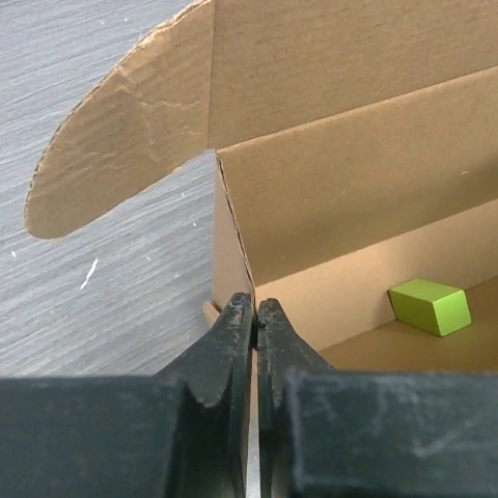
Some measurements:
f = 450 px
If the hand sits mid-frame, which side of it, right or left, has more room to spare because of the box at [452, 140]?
Left

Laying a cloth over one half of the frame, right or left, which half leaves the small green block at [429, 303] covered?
Right

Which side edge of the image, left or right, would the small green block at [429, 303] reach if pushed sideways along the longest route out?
Left

